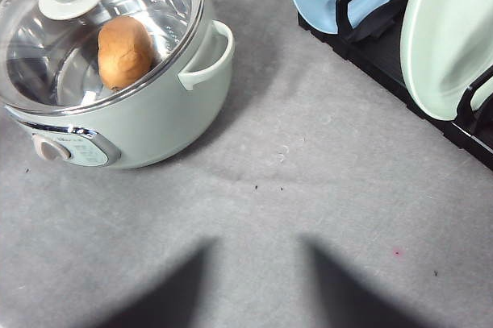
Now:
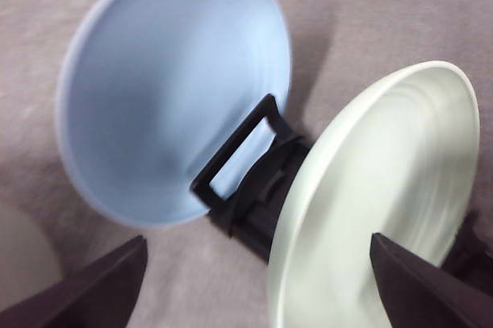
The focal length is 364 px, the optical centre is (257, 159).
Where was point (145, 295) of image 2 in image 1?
[279, 84]
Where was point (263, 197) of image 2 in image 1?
[377, 34]
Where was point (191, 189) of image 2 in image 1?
[336, 2]
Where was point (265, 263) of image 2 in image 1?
[369, 77]
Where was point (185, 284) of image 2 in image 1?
[308, 82]
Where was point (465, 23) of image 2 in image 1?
out of view
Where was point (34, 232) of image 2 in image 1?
hidden
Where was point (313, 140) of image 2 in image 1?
hidden
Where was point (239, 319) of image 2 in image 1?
[344, 105]
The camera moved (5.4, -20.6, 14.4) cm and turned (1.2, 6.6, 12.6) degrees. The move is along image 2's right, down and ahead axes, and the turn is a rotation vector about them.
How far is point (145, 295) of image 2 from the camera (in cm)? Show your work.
In image 1: (279, 84)
Lens distortion: small
Corrected for the turn = (279, 84) rotated by (-1.2, -6.6, -12.6) degrees = (221, 93)
Disparity in y = 93 − 295 = -202 px
Pixels from centre = 93 − 159 = -66 px
Depth = (focal length × move down − pixels from centre × move ahead) / disparity = (364 × (-20.6) − (-66) × 14.4) / (-202) = (-7498.4 − (-950.4)) / (-202) = -6548 / (-202) = 32.4 cm
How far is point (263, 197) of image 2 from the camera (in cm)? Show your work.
In image 1: (377, 34)
Lens distortion: small
Corrected for the turn = (377, 34) rotated by (-1.2, -6.6, -12.6) degrees = (304, 28)
Disparity in y = 28 − 197 = -169 px
Pixels from centre = 28 − 159 = -131 px
Depth = (focal length × move down − pixels from centre × move ahead) / disparity = (364 × (-20.6) − (-131) × 14.4) / (-169) = (-7498.4 − (-1886.4)) / (-169) = -5612 / (-169) = 33.2 cm
